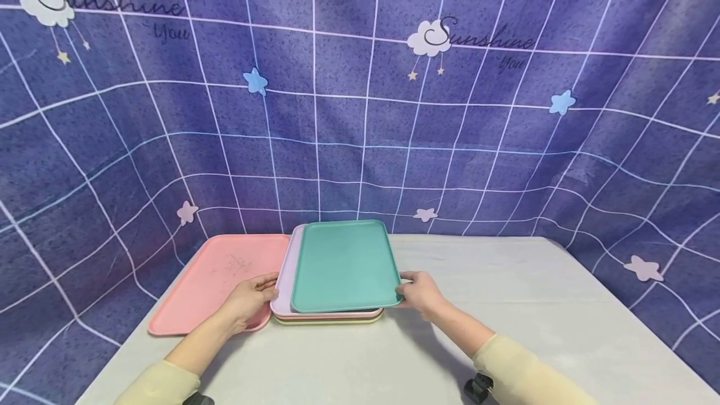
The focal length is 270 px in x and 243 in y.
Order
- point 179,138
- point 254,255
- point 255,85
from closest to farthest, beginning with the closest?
point 255,85, point 179,138, point 254,255

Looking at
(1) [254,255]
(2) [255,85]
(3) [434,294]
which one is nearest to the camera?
(3) [434,294]

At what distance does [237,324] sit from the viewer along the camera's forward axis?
431mm

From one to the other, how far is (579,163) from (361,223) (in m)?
0.571

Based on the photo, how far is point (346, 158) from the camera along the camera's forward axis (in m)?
0.612

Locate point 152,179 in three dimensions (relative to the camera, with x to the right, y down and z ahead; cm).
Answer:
(-43.8, -5.2, 54.6)

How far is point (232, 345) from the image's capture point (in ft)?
1.562

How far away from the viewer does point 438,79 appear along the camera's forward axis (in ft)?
1.671

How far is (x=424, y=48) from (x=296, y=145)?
32.6 cm

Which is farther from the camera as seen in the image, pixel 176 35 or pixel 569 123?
pixel 569 123

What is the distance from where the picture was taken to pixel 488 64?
0.507m

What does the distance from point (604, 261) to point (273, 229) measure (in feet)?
2.752

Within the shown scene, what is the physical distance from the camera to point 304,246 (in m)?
0.651

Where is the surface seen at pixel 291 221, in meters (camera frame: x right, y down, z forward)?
(-0.210, 0.059, 0.744)

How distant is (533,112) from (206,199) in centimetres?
80.7

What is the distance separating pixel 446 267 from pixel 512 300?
0.503 ft

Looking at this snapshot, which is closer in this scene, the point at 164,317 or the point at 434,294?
the point at 434,294

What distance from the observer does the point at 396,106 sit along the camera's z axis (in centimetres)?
54.9

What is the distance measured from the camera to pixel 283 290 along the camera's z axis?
1.752 feet

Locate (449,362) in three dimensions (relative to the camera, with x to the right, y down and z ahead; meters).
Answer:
(0.142, 0.305, 0.461)

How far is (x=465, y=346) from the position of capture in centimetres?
39.1

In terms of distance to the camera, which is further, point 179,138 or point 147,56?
point 179,138

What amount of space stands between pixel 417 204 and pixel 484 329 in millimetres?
368
